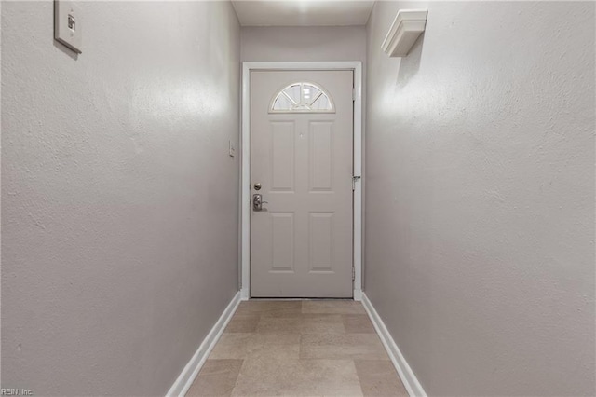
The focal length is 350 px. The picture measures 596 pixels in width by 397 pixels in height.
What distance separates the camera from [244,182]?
307cm

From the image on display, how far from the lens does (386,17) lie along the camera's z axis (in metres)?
2.30

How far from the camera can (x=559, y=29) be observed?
72 cm

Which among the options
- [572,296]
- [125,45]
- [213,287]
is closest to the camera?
[572,296]

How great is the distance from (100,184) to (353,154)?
7.81 feet

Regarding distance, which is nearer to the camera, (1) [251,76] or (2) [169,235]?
(2) [169,235]

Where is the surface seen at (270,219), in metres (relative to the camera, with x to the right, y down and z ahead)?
(-0.24, 0.19, 3.11)

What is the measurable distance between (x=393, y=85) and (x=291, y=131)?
1.18 meters

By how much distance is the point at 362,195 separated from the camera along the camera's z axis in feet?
10.1

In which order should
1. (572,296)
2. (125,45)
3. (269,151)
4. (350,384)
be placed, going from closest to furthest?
(572,296)
(125,45)
(350,384)
(269,151)

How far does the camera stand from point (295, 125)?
122 inches

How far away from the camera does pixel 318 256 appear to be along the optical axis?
3.12 metres

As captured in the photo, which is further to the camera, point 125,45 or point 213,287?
point 213,287

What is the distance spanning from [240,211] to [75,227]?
7.24ft

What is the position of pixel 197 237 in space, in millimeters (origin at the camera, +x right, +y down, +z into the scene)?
(-532, 205, 1861)

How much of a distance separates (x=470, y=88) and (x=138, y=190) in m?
1.14

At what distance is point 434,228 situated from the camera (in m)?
1.42

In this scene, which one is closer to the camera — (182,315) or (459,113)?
(459,113)

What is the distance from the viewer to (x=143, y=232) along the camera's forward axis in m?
1.23

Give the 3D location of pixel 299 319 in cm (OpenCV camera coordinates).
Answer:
(1, 90, 261)

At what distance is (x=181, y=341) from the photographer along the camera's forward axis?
162 centimetres

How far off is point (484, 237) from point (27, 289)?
114 cm

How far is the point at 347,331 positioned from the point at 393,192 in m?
1.02
